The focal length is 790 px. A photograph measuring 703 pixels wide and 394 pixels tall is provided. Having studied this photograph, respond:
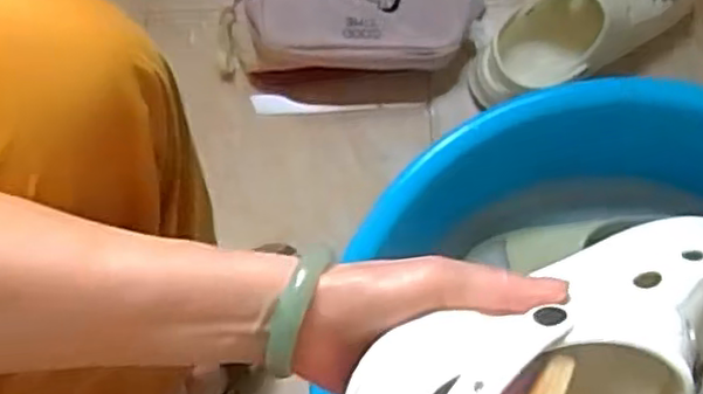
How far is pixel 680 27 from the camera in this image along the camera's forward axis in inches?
32.41

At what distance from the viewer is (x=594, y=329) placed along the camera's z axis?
1.140 feet

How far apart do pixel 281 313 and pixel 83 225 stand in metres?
0.096

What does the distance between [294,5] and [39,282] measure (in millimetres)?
506

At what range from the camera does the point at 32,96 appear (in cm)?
36.7

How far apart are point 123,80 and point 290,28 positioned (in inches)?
16.60

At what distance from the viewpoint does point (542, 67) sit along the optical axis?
2.557ft

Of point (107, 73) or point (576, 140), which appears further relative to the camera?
point (576, 140)

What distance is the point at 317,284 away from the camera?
36.2cm

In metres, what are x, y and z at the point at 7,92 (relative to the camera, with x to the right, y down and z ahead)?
(-0.153, -0.046, 0.365)

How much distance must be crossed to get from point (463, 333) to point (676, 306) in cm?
10.5

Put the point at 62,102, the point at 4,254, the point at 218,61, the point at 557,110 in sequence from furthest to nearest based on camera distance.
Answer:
the point at 218,61 > the point at 557,110 > the point at 62,102 > the point at 4,254

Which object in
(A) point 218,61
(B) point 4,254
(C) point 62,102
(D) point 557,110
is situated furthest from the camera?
(A) point 218,61

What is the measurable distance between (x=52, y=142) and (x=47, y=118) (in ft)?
0.035

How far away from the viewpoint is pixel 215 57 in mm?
854

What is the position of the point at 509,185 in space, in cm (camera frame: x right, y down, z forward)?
(13.9, -1.0, 68.8)

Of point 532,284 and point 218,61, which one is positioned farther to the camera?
point 218,61

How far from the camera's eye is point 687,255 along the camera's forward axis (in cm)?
40.6

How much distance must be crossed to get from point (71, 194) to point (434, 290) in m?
0.170

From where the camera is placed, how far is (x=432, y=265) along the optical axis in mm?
365

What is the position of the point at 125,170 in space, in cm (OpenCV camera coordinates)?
(-10.4, -1.2, 37.6)

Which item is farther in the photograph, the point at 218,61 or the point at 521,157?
the point at 218,61

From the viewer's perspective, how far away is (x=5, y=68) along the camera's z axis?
1.201 feet
